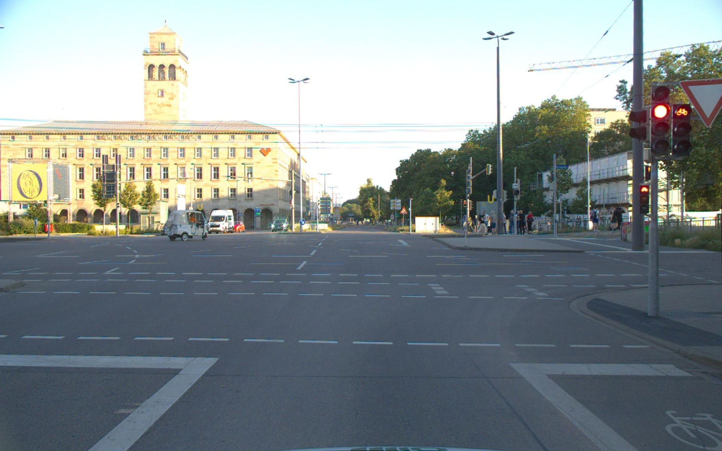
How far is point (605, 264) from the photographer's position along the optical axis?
1902 centimetres

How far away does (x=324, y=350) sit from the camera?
7.30 m

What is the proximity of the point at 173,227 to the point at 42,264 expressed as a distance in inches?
606

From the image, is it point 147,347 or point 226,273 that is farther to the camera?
point 226,273

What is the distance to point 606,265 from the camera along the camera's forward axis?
18454mm

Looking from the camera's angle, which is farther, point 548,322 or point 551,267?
point 551,267

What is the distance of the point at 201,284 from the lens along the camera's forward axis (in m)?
13.9

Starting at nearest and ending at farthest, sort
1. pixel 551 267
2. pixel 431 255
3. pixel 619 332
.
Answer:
pixel 619 332 → pixel 551 267 → pixel 431 255

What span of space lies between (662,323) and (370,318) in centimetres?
443

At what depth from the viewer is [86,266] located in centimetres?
1860

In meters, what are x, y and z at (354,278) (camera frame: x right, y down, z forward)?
(-0.32, 1.37, 15.35)

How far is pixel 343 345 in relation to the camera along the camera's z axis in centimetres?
750

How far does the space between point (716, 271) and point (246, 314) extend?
1398 centimetres

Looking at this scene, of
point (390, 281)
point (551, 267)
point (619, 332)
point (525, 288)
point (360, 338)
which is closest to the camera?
point (360, 338)

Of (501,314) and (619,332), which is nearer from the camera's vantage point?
(619,332)

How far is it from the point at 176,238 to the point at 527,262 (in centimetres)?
2269

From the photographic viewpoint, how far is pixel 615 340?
814 cm

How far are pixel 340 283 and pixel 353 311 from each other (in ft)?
13.2

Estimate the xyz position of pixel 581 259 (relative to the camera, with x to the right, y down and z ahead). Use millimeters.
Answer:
(7271, 1205, 20546)

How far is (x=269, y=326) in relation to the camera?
8.72 m

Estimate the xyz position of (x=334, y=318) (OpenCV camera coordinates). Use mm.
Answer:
(-505, 1433, 9480)

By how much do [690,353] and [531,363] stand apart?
214cm

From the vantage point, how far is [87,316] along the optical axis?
9.49 metres
